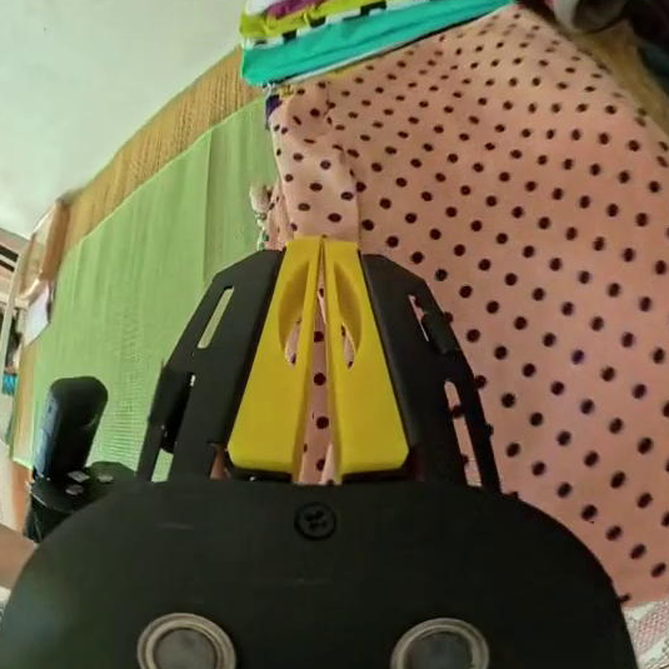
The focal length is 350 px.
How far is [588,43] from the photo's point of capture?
0.22 metres

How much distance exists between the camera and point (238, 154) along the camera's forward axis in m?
0.53

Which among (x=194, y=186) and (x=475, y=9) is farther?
(x=194, y=186)

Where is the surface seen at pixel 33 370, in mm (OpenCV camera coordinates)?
(-1016, 187, 941)

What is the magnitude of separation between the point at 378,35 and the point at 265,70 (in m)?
0.14

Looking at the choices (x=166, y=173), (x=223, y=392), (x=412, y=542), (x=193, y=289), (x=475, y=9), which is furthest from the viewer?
(x=166, y=173)

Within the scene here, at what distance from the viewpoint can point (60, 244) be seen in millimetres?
975

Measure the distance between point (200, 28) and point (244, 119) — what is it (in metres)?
0.33

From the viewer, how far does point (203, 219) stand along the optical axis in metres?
0.54

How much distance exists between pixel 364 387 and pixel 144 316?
616 millimetres

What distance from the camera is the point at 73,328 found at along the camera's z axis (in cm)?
78.3

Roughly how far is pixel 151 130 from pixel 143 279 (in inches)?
18.76

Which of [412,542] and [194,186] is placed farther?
[194,186]

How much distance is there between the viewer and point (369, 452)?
0.225 ft

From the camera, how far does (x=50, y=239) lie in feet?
3.10

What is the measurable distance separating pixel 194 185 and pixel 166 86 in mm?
414

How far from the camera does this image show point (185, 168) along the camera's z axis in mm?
609

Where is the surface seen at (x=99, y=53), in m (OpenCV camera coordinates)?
(-0.579, -0.642, 0.534)

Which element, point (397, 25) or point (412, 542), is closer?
point (412, 542)

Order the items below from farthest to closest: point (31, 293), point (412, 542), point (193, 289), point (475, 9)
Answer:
point (31, 293), point (193, 289), point (475, 9), point (412, 542)

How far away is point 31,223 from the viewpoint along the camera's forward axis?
1104 millimetres

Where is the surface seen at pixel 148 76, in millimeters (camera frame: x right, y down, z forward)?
(-483, -630, 645)

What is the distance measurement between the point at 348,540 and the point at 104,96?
1.09 meters
